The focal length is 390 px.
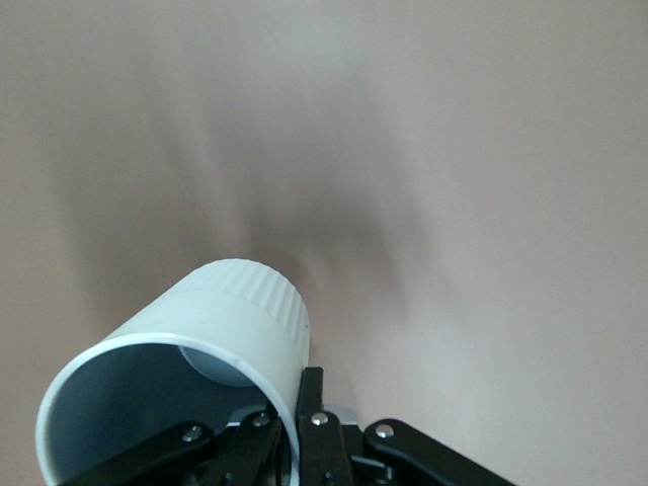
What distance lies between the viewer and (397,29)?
28.3 cm

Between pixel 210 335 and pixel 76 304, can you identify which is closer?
pixel 210 335

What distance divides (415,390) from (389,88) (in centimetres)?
21.5

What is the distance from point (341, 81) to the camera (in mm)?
288

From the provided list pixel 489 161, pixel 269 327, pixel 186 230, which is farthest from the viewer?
pixel 186 230

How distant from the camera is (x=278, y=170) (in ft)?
0.956

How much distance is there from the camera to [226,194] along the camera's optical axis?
0.296 meters

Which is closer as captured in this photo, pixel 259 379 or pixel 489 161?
pixel 259 379

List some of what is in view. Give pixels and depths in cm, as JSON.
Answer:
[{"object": "cup", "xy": [233, 315], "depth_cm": 13.5}]

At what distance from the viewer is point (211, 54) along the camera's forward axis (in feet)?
0.992

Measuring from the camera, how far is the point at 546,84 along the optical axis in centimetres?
26.8

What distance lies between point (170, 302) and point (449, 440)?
221 millimetres

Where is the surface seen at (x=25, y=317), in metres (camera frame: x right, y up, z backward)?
(-0.245, -0.059, -0.315)

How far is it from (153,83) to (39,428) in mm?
267

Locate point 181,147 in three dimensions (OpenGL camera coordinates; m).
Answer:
(-0.112, 0.075, -0.303)

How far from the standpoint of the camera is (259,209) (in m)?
0.292

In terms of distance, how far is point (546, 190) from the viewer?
0.265 m

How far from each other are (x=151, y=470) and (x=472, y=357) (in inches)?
8.86
